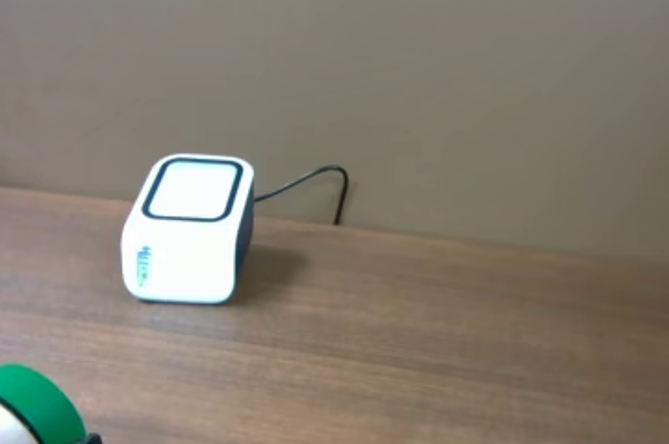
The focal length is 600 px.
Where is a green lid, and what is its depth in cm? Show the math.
Pixel: (15, 383)
Edge pixels: (19, 417), (47, 380)
Span in the image = sqrt((47 - 19)^2 + (417 - 380)^2) = 46 px
Actual span ≈ 2.1 cm
Distance from the camera = focal length * actual span / span in the image = 600 * 2.1 / 46 = 27.4 cm
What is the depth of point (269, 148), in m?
0.621
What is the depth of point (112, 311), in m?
0.467
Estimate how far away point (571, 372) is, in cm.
43.9
